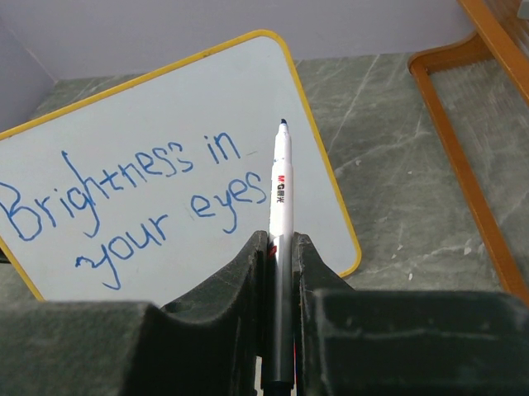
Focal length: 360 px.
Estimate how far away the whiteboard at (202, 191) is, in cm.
38.2
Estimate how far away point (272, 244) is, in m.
0.138
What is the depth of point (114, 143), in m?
0.354
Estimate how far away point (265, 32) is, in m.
0.338
